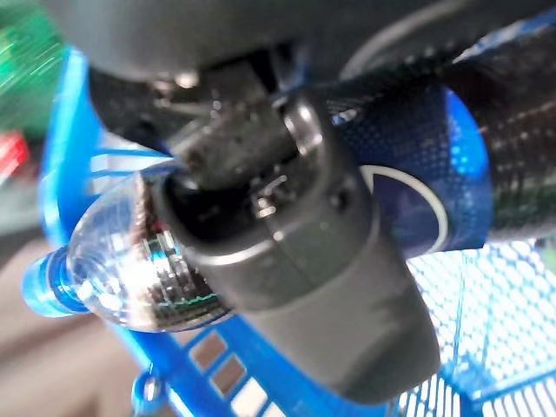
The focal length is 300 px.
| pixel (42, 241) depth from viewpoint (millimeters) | 559 |
